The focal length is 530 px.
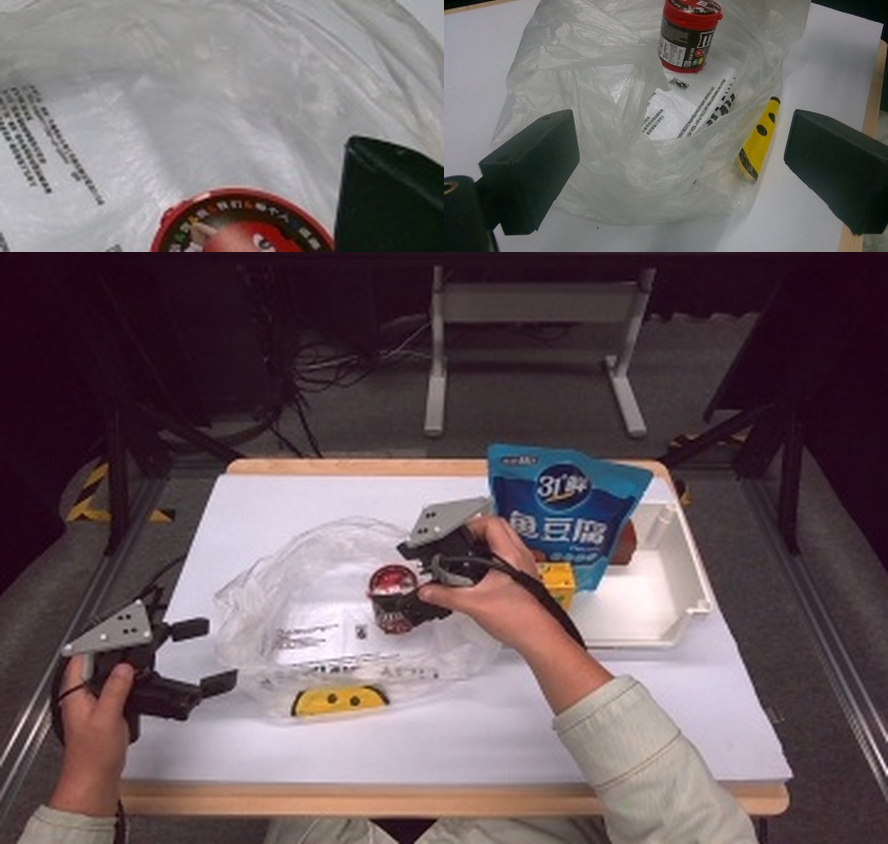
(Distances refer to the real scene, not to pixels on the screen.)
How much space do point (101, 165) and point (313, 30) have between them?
0.398 feet

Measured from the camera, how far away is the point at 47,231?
0.24m

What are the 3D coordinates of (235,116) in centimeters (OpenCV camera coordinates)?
(0.6, -0.5, 30.4)

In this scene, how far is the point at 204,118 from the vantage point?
0.989 feet

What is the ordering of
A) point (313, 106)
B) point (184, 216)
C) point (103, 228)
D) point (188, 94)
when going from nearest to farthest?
point (184, 216)
point (103, 228)
point (313, 106)
point (188, 94)

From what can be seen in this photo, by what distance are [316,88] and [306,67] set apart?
1.2 centimetres

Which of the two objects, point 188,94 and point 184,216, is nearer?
point 184,216

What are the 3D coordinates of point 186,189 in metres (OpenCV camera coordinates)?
(-0.019, 0.032, 0.270)

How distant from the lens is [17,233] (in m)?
0.24

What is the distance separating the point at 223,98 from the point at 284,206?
0.12 meters

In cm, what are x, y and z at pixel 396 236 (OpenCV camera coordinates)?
(2.6, 1.7, 8.9)

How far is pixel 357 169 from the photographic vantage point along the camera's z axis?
9.8 cm

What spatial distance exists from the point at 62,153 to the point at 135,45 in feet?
0.23

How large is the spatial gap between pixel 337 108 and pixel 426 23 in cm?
16.4

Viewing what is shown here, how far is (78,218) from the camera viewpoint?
24.8 cm

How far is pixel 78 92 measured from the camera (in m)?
0.30

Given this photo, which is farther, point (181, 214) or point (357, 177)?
point (181, 214)

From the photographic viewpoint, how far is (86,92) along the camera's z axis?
0.976ft

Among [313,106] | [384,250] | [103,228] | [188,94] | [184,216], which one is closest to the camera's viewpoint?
[384,250]

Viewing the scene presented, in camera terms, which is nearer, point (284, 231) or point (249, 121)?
point (284, 231)

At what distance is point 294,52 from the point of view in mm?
262

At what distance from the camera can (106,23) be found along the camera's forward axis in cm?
27.5

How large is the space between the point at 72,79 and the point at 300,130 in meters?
0.13
